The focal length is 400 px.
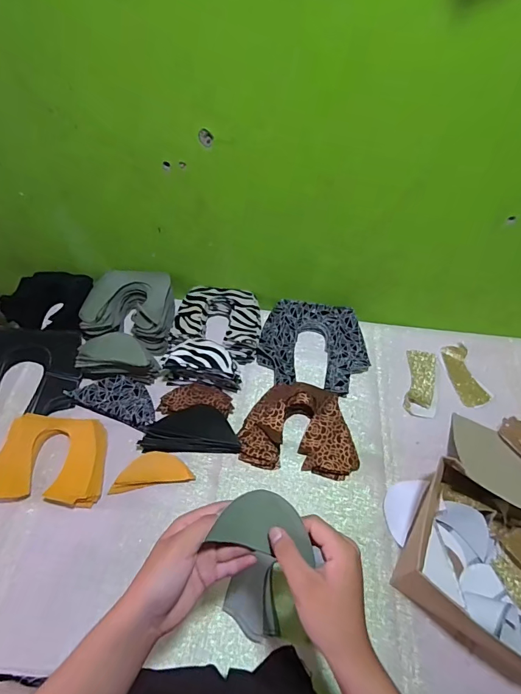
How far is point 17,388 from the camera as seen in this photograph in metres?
0.67

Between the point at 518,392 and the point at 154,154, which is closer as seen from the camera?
the point at 154,154

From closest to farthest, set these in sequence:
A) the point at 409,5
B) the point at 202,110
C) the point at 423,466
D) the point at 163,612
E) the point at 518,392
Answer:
the point at 163,612 < the point at 409,5 < the point at 202,110 < the point at 423,466 < the point at 518,392

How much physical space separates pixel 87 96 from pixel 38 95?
2.89 inches

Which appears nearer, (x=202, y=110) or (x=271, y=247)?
(x=202, y=110)

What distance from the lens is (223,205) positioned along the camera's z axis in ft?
2.05

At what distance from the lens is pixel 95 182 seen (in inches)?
24.91

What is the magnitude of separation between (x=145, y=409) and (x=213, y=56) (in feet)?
1.64

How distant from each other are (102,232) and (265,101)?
372mm

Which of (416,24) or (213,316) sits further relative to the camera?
(213,316)

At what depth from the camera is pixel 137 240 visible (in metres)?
0.72

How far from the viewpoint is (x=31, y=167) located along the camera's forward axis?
2.026ft

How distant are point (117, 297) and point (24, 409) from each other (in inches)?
9.80

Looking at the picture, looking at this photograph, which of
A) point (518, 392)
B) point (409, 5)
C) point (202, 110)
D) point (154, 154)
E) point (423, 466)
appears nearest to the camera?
point (409, 5)

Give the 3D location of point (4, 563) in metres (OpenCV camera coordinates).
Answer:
(-0.350, 0.297, 0.542)

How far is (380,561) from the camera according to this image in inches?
22.07

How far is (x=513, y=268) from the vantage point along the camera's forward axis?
669 millimetres

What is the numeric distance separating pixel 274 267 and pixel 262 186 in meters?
0.17

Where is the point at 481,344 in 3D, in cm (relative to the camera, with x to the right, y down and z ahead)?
(43.7, -0.4, 78.3)

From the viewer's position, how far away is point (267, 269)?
2.444 feet

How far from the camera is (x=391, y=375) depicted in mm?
740

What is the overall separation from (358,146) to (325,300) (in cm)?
29.5

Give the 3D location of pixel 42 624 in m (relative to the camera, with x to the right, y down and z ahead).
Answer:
(-0.278, 0.354, 0.504)
